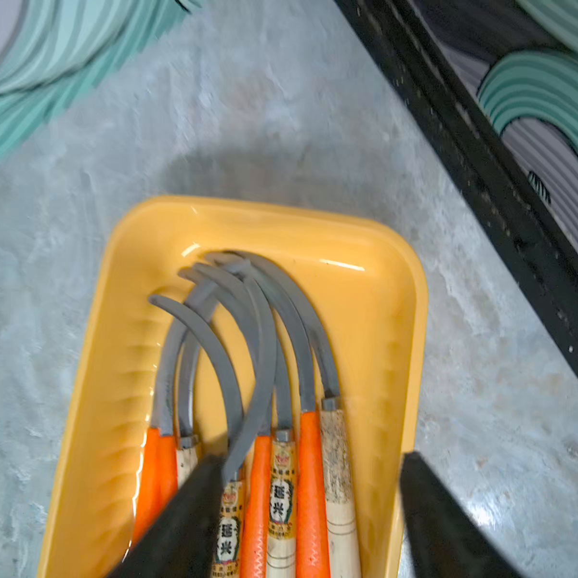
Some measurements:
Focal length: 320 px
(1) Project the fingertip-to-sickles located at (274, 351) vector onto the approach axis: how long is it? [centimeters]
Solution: That'd be 16.6 centimeters.
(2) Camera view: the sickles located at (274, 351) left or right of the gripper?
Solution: Left, I think.
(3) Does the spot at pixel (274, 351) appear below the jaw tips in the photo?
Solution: No.
